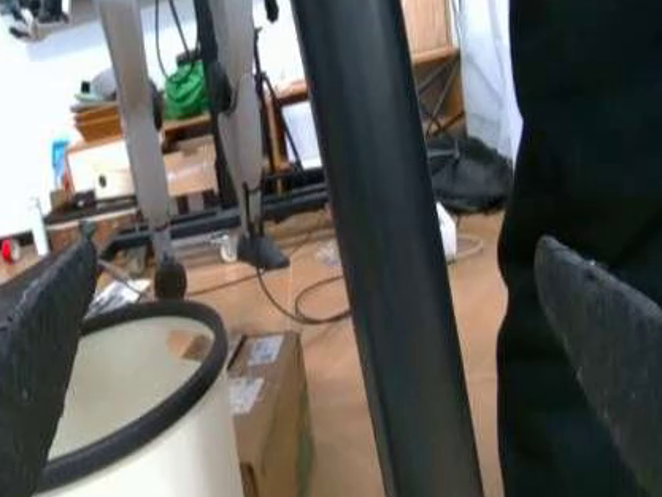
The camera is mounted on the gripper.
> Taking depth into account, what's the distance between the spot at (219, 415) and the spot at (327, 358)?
94.1 cm
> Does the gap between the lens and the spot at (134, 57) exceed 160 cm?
No
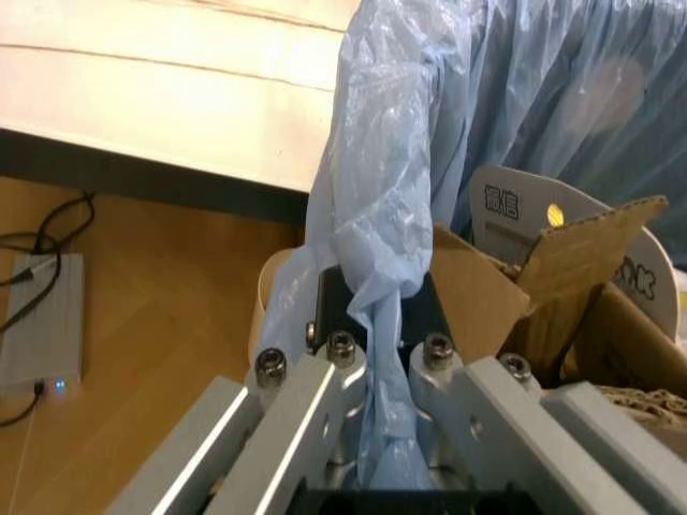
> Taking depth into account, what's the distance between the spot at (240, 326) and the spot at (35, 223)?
59.1 cm
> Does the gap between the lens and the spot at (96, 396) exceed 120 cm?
No
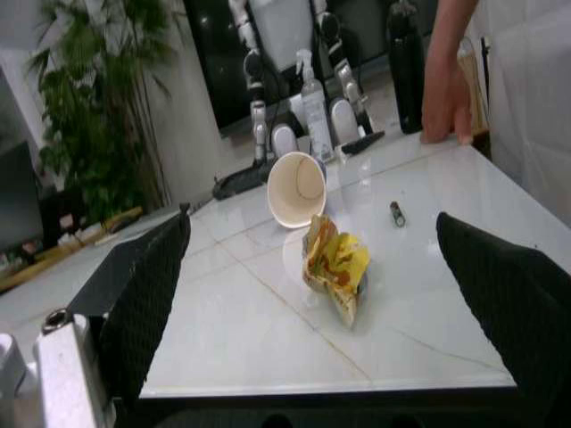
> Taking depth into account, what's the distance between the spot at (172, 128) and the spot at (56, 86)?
97.9 cm
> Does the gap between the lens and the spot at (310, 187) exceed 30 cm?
Yes
